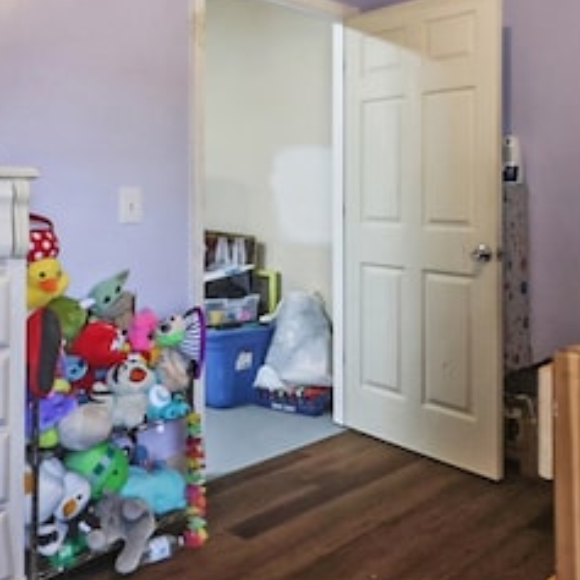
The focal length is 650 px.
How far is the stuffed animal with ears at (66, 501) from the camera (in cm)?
186.3
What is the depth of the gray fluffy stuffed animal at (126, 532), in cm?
198.4
